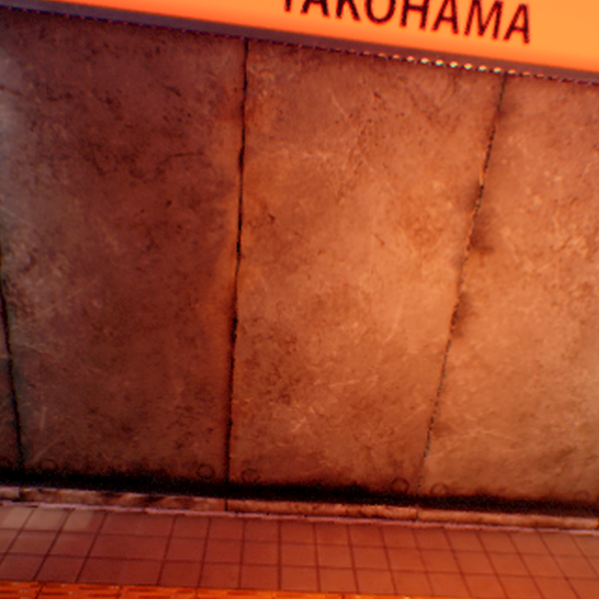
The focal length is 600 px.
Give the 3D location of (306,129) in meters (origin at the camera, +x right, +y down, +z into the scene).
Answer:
(0.07, -1.29, 5.11)

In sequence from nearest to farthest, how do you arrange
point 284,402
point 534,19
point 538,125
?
point 534,19 < point 538,125 < point 284,402

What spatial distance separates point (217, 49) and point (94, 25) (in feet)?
2.94

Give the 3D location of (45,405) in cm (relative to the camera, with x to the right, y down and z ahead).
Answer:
(-240, 104, 565)

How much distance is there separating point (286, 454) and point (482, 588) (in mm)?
2261

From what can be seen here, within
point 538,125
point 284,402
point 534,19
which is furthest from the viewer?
point 284,402

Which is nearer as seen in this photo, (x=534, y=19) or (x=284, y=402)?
(x=534, y=19)

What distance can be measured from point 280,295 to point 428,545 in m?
2.85

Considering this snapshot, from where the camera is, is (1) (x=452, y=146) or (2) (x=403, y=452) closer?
(1) (x=452, y=146)

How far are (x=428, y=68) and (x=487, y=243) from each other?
58.3 inches

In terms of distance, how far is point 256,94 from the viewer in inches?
198

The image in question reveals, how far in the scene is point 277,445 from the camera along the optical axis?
5824 mm

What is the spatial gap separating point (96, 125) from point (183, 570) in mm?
3727

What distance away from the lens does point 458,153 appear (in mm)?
5181

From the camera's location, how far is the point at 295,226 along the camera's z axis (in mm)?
5321

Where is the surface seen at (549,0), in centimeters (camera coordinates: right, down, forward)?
(183, -211, 479)

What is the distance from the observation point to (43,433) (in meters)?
5.72

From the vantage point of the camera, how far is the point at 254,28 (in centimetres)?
479

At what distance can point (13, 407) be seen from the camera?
5.67 metres

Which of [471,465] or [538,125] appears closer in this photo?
[538,125]

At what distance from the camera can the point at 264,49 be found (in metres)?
4.96

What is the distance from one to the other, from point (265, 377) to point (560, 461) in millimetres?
3228

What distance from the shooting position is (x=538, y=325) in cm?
558
